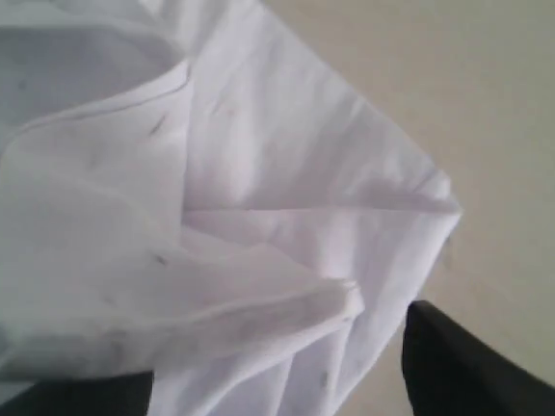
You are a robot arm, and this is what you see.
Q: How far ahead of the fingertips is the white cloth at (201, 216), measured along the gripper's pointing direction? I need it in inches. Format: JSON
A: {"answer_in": 2.5}
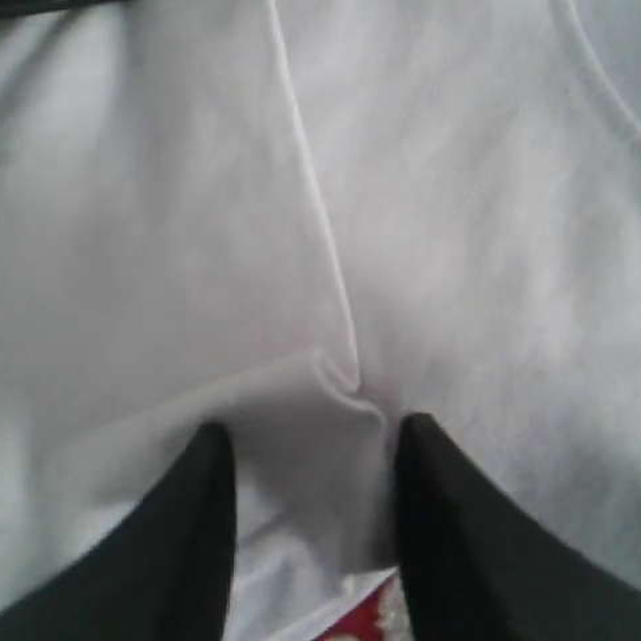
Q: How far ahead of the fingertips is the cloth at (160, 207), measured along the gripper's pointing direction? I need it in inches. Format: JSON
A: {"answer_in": 1.7}
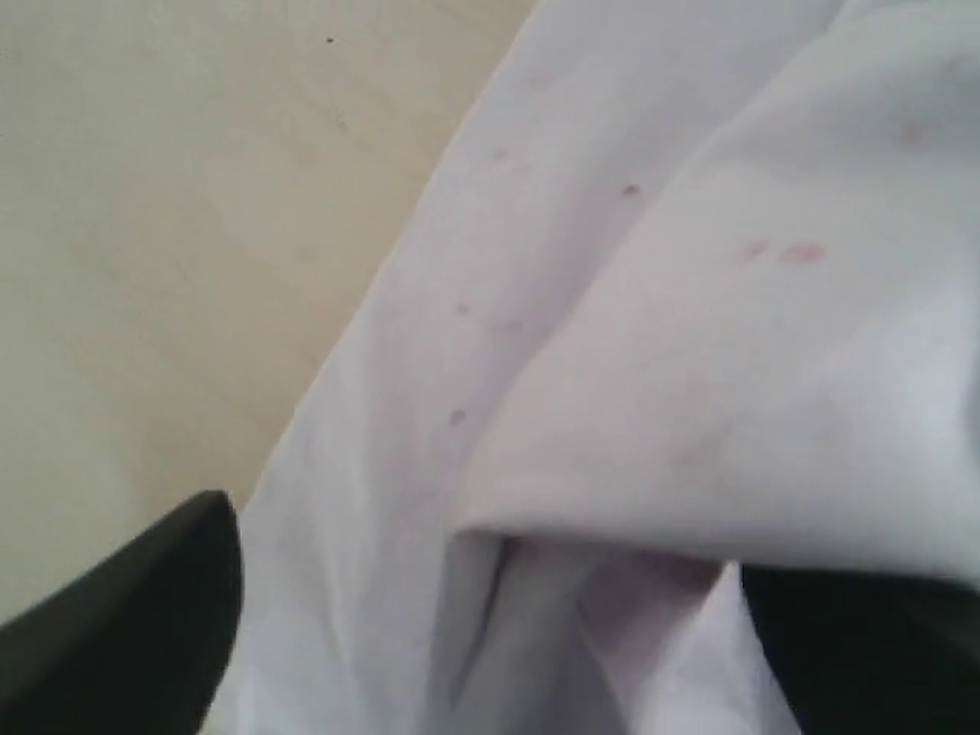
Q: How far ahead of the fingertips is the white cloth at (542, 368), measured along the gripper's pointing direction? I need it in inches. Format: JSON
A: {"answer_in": 2.6}
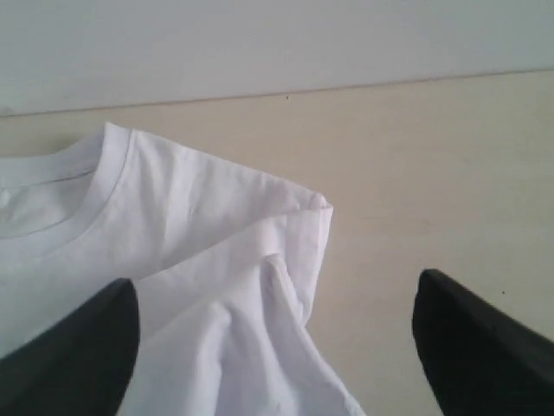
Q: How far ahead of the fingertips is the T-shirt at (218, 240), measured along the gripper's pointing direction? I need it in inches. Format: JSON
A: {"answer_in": 5.8}
